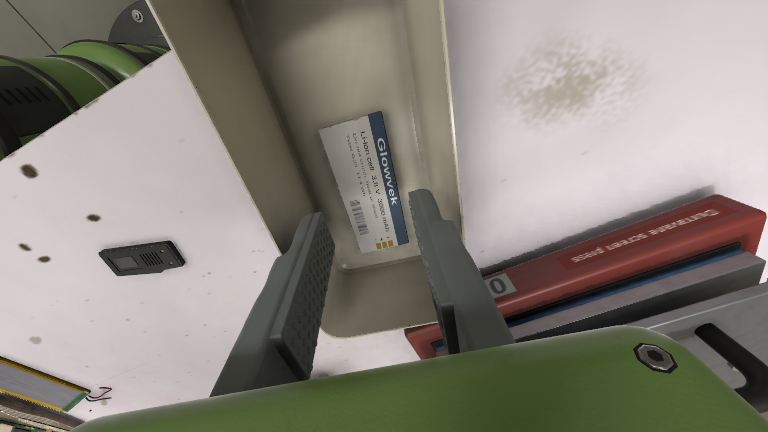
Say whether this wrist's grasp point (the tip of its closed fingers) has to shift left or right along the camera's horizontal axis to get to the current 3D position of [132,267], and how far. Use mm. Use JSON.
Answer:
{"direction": "left", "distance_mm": 169}

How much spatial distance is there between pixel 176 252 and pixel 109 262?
4.5cm

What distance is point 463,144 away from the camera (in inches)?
6.36

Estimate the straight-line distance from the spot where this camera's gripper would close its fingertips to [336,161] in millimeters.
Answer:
36

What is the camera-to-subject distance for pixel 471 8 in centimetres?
12.9

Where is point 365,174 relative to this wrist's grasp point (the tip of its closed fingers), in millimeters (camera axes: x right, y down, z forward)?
(-3, -21, 15)

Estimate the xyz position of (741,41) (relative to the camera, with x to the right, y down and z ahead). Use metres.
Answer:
(0.186, -0.091, 0.141)

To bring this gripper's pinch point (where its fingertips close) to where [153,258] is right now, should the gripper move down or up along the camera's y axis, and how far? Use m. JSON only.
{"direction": "down", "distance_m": 0.033}

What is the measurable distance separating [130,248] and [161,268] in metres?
0.022

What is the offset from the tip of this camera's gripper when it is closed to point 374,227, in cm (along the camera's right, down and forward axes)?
(0.1, 1.1, 3.4)

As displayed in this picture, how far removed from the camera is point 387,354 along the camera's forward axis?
25.9cm

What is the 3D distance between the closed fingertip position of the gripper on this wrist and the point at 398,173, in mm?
35

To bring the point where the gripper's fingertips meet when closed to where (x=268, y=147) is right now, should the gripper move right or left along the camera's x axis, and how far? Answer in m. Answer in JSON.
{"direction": "left", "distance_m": 0.048}

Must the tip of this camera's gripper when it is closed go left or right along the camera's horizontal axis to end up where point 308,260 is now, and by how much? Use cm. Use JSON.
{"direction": "left", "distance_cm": 2.1}

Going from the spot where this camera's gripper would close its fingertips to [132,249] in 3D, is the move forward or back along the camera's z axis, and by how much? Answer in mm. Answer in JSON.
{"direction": "forward", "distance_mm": 37}

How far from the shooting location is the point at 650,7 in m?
0.132

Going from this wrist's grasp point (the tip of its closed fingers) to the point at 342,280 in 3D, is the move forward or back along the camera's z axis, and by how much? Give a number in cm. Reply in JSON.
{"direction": "forward", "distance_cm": 4.5}

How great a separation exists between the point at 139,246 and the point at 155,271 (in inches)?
0.85

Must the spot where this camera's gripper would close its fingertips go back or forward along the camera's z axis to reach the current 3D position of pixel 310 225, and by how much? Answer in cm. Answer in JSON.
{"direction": "back", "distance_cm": 2.4}

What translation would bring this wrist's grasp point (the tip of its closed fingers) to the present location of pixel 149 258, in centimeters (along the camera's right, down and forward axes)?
(-15.4, 3.3, 4.1)
